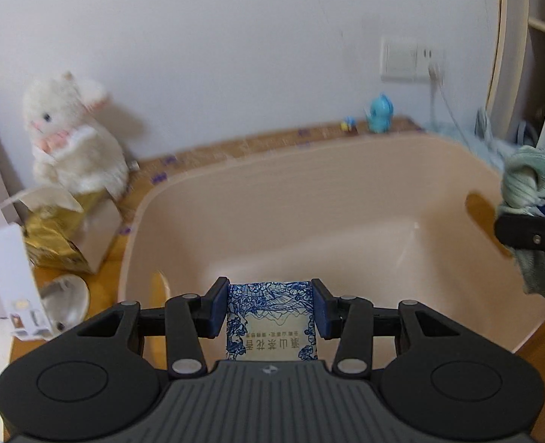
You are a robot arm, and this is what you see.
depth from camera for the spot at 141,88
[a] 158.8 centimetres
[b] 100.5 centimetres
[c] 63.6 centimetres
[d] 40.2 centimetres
d
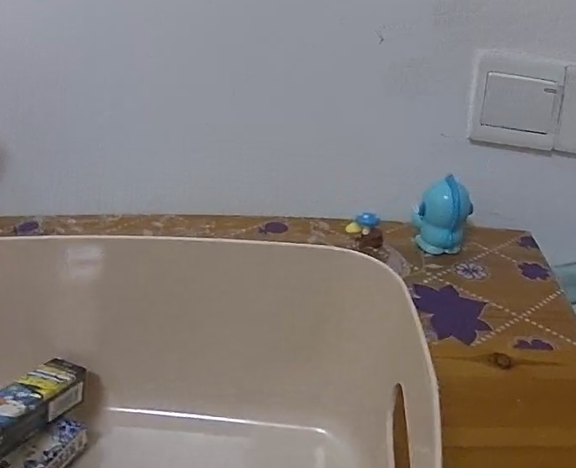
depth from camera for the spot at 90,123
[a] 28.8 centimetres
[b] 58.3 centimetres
b
